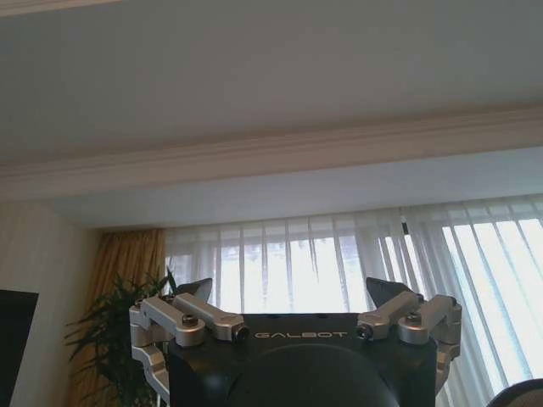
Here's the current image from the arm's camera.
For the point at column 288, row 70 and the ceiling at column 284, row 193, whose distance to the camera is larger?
the ceiling at column 284, row 193
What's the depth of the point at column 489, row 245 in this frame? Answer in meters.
2.554 m
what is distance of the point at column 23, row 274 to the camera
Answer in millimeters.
1927 mm
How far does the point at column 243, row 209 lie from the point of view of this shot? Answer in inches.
95.2 in
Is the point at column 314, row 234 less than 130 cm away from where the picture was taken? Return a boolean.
false
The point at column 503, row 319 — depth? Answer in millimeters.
2299 mm
